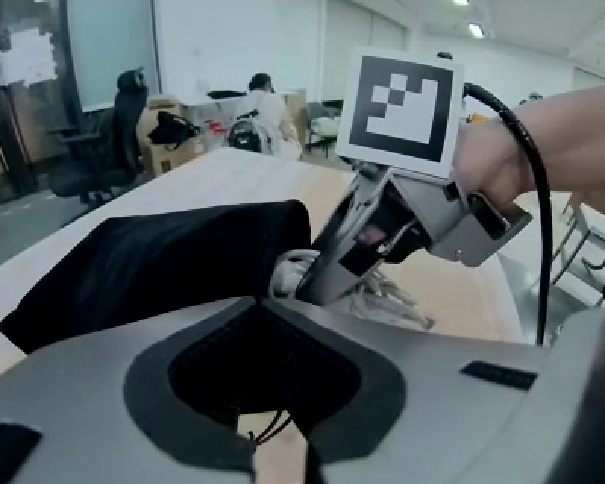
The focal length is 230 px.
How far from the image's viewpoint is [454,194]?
5.00 inches

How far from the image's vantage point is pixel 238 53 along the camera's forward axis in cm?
193.6

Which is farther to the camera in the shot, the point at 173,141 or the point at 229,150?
the point at 173,141

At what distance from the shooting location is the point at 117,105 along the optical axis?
107.8 cm

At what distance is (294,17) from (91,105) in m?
2.738

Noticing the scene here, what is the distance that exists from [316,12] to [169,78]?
234.0 cm

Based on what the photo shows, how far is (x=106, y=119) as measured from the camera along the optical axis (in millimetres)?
947

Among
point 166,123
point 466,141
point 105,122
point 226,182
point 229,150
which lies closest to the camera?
point 466,141

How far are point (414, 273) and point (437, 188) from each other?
0.234 meters

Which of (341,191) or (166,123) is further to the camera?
(166,123)

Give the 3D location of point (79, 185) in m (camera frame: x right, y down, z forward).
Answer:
(-1.277, -0.258, 0.920)

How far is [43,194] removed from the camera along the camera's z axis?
1394mm

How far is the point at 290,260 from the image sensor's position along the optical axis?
20.7cm

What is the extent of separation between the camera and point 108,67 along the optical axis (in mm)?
1305

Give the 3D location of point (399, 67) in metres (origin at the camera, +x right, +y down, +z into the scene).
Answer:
(0.057, -0.089, 0.099)

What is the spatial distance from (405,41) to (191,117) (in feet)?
18.511

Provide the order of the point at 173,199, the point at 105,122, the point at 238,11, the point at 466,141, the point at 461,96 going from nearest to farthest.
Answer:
the point at 461,96
the point at 466,141
the point at 173,199
the point at 105,122
the point at 238,11

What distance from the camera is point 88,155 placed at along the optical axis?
0.872 meters

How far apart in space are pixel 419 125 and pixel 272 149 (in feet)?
5.170

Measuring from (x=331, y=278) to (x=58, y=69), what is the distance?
2.779 metres

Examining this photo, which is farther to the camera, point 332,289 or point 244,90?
point 244,90

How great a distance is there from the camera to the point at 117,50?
1.265m

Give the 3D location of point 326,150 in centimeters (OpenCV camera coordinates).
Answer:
(40.7, -137.8, 337.0)
